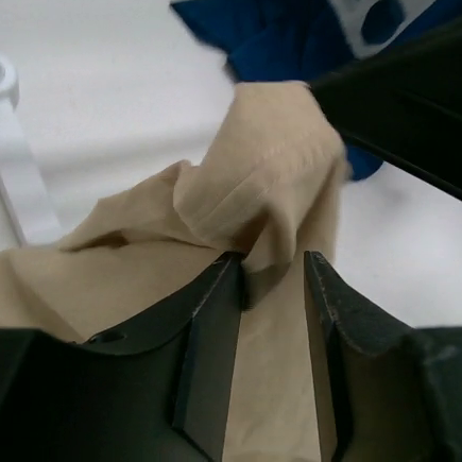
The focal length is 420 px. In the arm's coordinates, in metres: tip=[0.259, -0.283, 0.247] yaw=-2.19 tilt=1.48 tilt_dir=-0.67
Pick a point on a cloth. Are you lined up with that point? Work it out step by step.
Cloth: pixel (259, 197)
Going straight down, the gripper lands at: (271, 258)
Gap right in the picture ≈ -0.016 m
Gap up in the picture ≈ 0.005 m
Picture right, in the arm's axes = (cos(yaw), sin(yaw)) = (cos(-2.19), sin(-2.19)) = (-0.580, -0.814)
Picture up, in the arm's axes = (-sin(yaw), cos(yaw)) = (0.814, -0.580)
Move = gap right * picture right + gap up * picture up = -0.016 * (-0.580, -0.814) + 0.005 * (0.814, -0.580) = (0.013, 0.010) m
Target = tip + move = (0.259, -0.283) + (0.013, 0.010) = (0.272, -0.273) m
Length of the move = sqrt(0.013^2 + 0.010^2) = 0.016 m
Lined up (within 0.02 m)? 0.016 < 0.02, so yes
